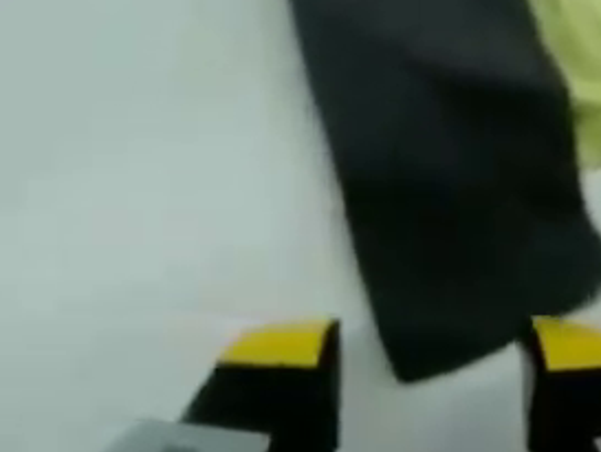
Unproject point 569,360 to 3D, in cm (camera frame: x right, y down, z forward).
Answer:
(5.3, 3.1, 8.3)

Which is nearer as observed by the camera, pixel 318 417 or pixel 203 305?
pixel 318 417

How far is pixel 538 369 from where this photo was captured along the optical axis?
8.4cm

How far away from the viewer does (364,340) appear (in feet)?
0.465

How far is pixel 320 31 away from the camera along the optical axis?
6.17 inches

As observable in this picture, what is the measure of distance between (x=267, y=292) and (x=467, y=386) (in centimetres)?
6.9

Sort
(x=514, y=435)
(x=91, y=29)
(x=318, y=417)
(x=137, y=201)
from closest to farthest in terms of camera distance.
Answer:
(x=318, y=417), (x=514, y=435), (x=137, y=201), (x=91, y=29)

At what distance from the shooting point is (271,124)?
16.4 cm

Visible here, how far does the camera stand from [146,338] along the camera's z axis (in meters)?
0.142

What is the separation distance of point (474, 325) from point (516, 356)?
1.9 centimetres

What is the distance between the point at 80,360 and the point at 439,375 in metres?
0.115

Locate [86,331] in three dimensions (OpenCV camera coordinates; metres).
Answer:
(-0.072, 0.037, 0.141)

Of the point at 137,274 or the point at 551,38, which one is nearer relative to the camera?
the point at 137,274

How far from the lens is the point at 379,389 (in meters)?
0.137

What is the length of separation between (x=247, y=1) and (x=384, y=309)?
134 millimetres

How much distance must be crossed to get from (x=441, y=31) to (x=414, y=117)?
4.0 centimetres

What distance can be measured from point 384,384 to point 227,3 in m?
0.157

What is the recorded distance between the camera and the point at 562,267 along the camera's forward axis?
144 mm

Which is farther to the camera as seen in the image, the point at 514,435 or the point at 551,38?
the point at 551,38

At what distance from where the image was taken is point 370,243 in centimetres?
14.2

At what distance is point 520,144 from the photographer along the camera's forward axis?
0.491 ft

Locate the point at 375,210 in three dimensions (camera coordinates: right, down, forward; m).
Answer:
(0.023, -0.005, 0.143)

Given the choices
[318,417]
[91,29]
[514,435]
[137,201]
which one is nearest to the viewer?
[318,417]
